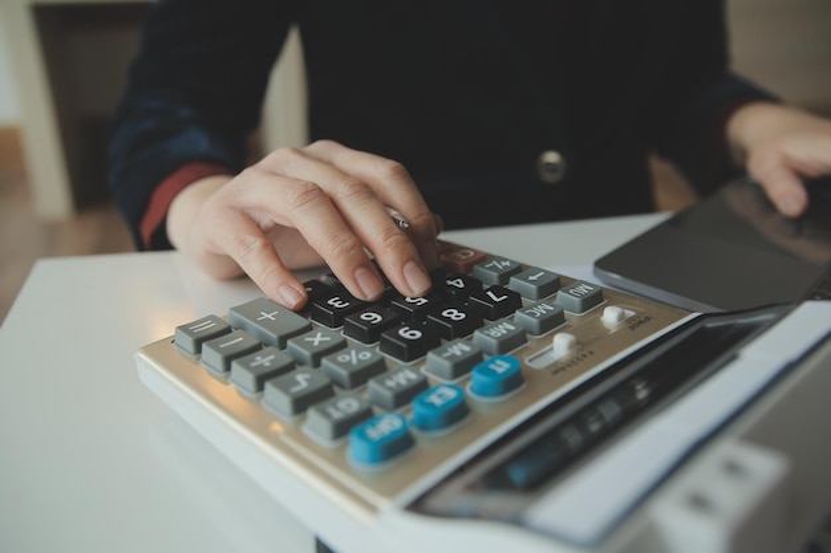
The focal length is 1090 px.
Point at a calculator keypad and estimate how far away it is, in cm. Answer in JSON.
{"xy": [409, 358], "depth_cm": 30.9}
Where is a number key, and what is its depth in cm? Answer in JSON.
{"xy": [409, 341], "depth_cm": 31.1}
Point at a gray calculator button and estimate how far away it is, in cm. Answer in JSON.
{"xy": [268, 321], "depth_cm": 32.9}
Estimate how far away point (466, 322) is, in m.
0.325
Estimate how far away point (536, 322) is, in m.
0.323
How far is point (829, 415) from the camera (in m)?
0.271
